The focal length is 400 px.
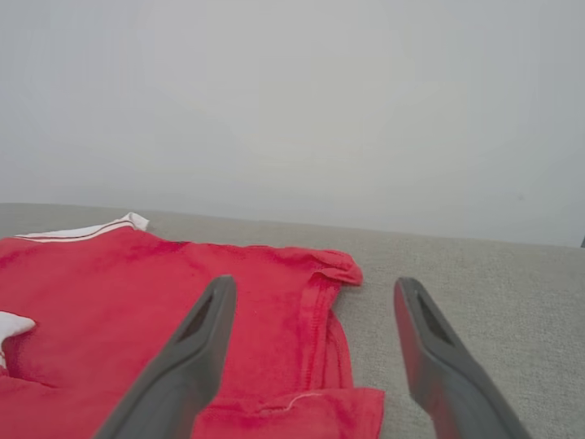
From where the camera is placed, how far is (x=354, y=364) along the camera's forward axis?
11.27 inches

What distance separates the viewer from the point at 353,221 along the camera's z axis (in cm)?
64.2

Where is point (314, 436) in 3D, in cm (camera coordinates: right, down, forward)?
(1.2, 12.2, 22.5)

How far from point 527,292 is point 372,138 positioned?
0.981 ft

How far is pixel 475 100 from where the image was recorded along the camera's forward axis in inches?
19.49

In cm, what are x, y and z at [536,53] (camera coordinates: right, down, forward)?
(28.3, -19.2, 44.8)

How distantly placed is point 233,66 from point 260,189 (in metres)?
0.192

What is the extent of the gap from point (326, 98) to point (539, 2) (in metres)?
0.264

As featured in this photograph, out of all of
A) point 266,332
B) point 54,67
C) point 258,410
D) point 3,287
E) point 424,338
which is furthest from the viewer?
point 54,67

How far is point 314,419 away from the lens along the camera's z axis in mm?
235

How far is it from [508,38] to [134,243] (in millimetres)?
475

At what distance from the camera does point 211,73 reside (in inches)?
21.93

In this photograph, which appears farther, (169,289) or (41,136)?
(41,136)

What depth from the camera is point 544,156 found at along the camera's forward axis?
512 millimetres

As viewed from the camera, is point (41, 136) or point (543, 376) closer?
point (543, 376)

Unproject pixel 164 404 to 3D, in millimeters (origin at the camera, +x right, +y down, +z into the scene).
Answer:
(-23, 33, 72)

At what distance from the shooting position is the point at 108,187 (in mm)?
721

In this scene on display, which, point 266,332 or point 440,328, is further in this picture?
point 266,332

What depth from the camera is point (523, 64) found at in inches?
18.04

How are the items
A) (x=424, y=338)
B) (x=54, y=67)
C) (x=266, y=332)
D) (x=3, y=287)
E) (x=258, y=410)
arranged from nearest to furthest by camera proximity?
1. (x=424, y=338)
2. (x=258, y=410)
3. (x=266, y=332)
4. (x=3, y=287)
5. (x=54, y=67)

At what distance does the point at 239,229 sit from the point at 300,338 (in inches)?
7.27

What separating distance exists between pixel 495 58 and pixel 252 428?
46.9 cm

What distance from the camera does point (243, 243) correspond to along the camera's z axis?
0.425 metres
